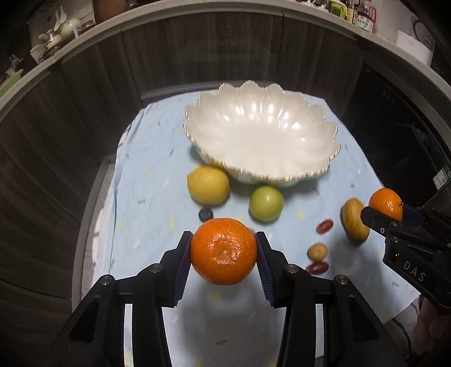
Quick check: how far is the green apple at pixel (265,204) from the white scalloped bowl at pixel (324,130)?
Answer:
Around 8.3 in.
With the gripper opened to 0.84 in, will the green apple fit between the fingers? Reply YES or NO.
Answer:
NO.
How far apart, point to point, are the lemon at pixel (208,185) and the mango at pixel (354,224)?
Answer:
Around 9.0 in.
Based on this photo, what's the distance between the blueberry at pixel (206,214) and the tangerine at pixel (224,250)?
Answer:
Around 5.9 in.
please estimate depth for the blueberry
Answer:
Around 9.5 in.
